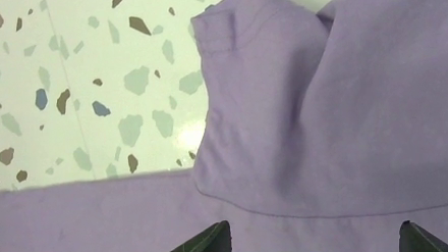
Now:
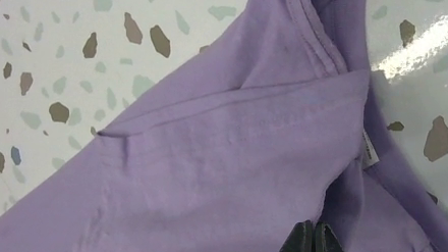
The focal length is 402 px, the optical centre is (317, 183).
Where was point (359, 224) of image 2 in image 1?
out of view
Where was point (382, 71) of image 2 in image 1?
out of view
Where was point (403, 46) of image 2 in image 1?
out of view
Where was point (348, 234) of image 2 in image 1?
out of view
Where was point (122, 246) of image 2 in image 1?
out of view
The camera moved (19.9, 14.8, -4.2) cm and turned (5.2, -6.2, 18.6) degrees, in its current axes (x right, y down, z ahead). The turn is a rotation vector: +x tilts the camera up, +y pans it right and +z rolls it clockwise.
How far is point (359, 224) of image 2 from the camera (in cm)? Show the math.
In image 1: out of view, so can't triangulate
Depth by eye ~ 21.1 cm
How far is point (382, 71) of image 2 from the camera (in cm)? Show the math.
In image 1: out of view, so can't triangulate
Depth by eye ~ 20.3 cm
